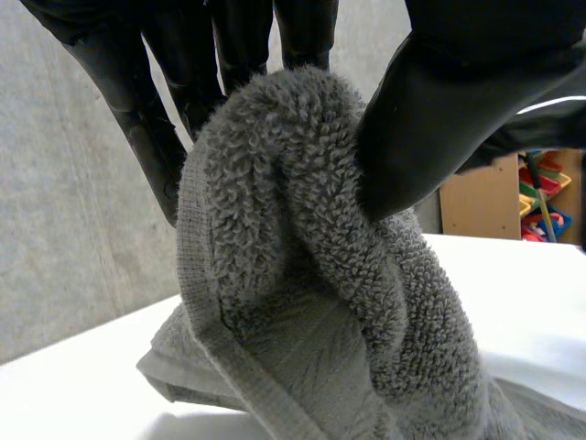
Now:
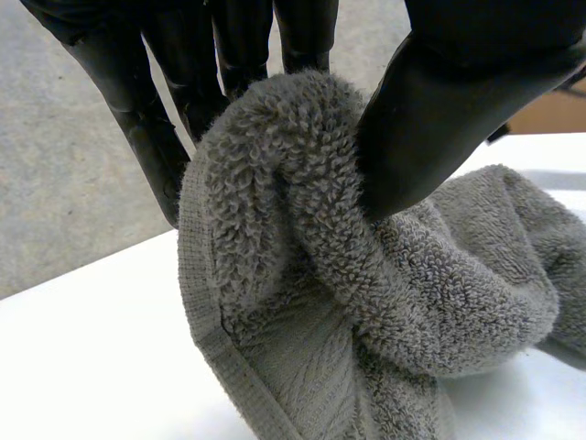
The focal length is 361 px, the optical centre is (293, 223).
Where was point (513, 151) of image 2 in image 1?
[450, 255]
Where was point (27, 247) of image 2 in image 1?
out of view
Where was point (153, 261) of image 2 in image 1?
[59, 375]
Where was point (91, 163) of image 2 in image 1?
[3, 256]
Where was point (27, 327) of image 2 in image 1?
out of view
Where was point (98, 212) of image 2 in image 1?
[4, 310]
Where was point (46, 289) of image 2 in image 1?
out of view
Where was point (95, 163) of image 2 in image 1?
[9, 256]
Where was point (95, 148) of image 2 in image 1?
[11, 239]
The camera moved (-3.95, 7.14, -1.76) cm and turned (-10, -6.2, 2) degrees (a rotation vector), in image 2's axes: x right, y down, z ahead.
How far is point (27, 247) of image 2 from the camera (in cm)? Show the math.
Match in image 1: out of view, so can't triangulate
Depth by eye ≈ 61.1 cm
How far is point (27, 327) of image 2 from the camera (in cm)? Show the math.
Match in image 1: out of view, so can't triangulate
Depth by eye ≈ 48.1 cm
